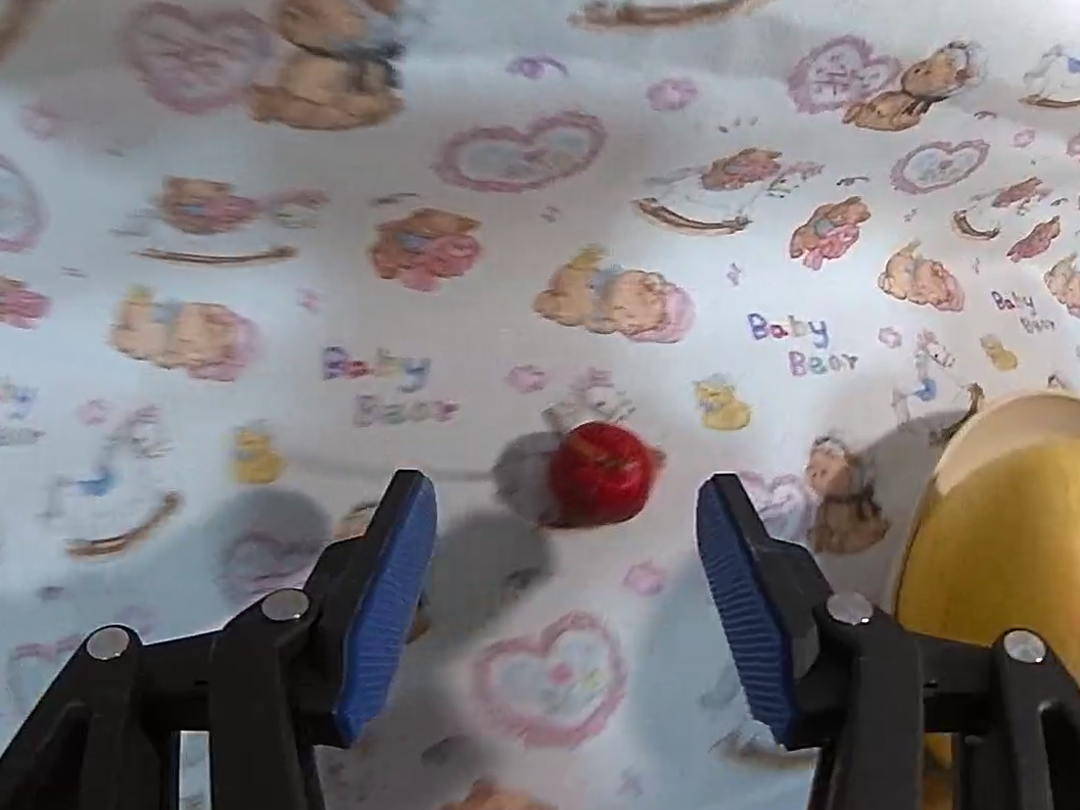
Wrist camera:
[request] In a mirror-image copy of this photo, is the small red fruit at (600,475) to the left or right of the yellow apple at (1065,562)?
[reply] Right
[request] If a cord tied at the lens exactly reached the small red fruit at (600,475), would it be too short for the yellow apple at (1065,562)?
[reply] No
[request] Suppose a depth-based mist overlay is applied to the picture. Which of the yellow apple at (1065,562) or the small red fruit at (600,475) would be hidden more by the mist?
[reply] The small red fruit
